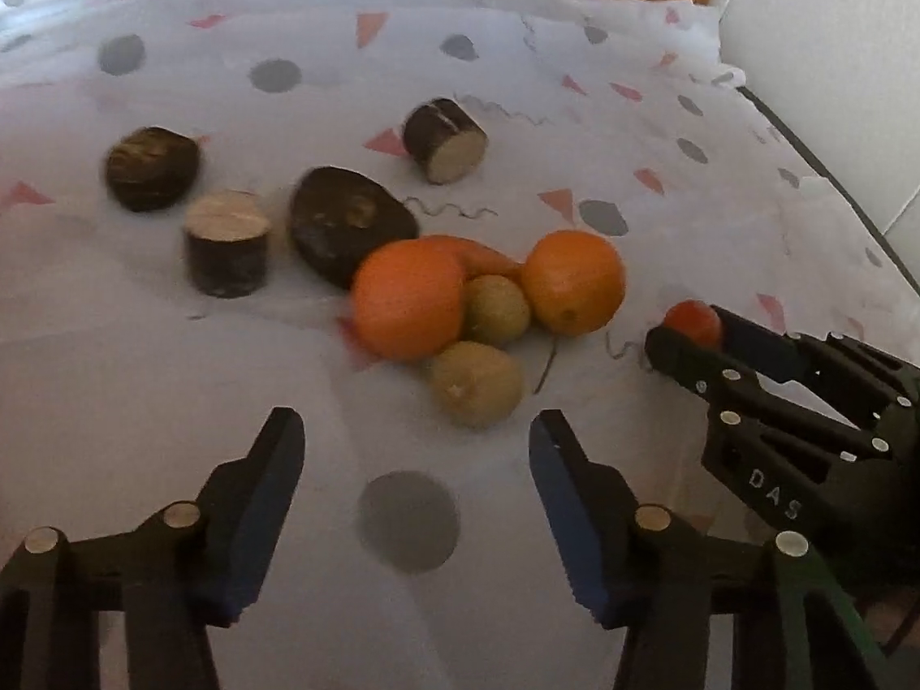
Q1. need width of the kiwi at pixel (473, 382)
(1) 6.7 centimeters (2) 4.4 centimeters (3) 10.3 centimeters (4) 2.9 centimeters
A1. 4

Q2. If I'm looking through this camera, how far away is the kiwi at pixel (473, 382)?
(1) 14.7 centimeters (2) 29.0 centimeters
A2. 1

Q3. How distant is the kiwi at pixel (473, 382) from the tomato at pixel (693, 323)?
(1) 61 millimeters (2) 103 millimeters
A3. 2

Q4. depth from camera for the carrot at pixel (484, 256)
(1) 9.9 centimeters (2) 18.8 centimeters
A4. 2

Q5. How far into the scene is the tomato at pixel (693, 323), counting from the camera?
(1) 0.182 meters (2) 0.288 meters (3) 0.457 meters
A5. 1

